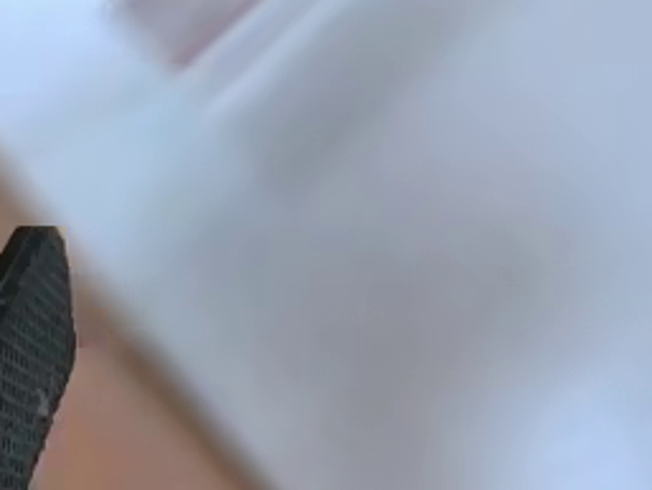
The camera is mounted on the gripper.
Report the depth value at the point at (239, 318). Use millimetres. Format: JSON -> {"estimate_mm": 480}
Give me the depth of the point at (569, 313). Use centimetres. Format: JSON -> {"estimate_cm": 47.6}
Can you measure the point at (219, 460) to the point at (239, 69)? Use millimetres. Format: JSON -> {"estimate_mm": 169}
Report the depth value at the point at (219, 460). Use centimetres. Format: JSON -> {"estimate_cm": 48.0}
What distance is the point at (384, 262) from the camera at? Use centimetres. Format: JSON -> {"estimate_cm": 47.8}
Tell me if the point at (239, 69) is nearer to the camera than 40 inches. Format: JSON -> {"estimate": true}
